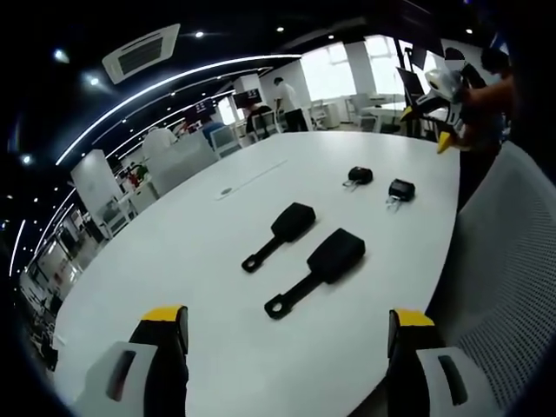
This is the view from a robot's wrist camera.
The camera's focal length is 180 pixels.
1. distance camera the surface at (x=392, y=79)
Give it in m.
2.631 m, roughly.
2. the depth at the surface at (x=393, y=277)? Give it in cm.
It's about 20.5 cm away.
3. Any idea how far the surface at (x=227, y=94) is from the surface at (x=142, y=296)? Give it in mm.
Estimated: 7071 mm.
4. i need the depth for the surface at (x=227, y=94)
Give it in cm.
I'd estimate 522.7 cm.
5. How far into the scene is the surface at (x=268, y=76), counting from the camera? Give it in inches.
The camera is 187.0 in from the surface at (x=268, y=76).
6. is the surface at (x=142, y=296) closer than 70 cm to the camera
Yes.
